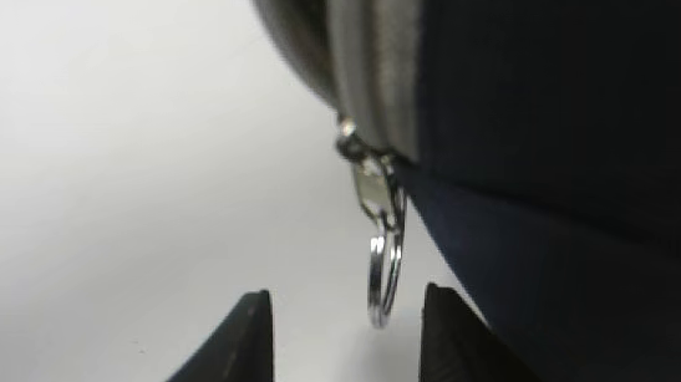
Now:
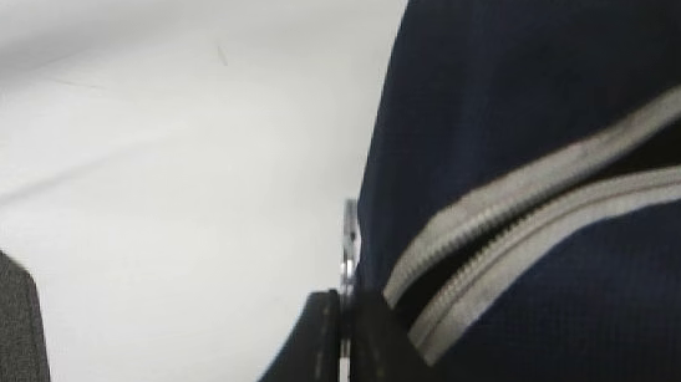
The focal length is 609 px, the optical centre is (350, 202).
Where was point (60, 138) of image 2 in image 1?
out of view
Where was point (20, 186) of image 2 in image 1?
out of view
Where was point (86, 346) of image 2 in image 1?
out of view
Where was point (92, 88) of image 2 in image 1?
out of view
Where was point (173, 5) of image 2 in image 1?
out of view
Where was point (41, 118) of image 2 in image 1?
out of view
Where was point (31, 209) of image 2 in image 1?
out of view
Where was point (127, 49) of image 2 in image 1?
out of view
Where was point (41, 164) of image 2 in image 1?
out of view
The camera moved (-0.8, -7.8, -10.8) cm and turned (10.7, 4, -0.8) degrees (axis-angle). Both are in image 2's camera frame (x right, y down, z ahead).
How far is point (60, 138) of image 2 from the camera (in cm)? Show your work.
Same point in image 1: out of view, so can't triangulate
Estimated depth ~ 44.7 cm
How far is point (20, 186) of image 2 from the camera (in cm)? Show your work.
Same point in image 1: out of view, so can't triangulate
Estimated depth ~ 42.4 cm
